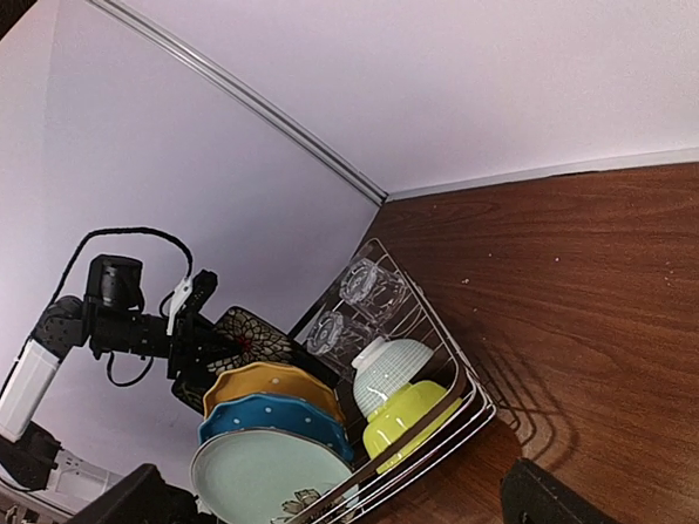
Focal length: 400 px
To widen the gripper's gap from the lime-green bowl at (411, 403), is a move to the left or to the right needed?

left

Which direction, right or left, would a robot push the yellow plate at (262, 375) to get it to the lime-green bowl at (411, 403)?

right

